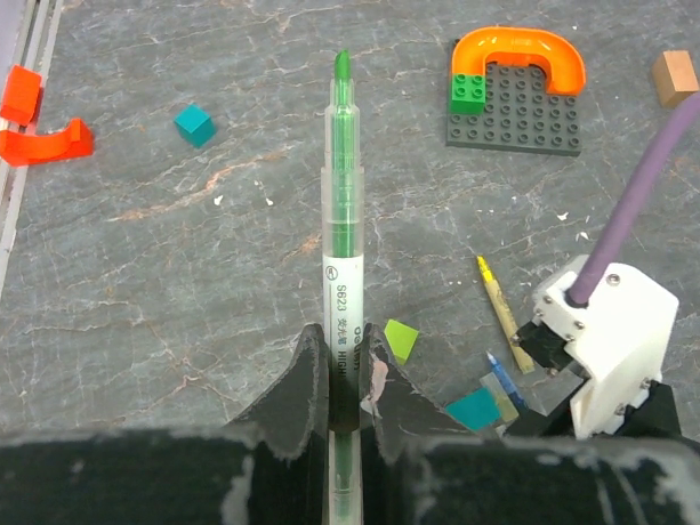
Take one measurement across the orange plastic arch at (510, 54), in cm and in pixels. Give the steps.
True size ≈ 12.3 cm
Edge pixels: (457, 45), (583, 68)
Size in pixels = √((583 - 457)² + (68 - 45)²) = 128 px
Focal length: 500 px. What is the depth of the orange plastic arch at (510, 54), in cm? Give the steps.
Distance = focal length × true size / size in pixels = 500 × 12.3 / 128 = 48.0 cm
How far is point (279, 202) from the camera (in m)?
0.452
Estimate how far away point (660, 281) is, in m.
0.426
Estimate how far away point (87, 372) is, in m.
0.398
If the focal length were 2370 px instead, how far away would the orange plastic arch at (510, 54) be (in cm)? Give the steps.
Distance = focal length × true size / size in pixels = 2370 × 12.3 / 128 = 227.7 cm
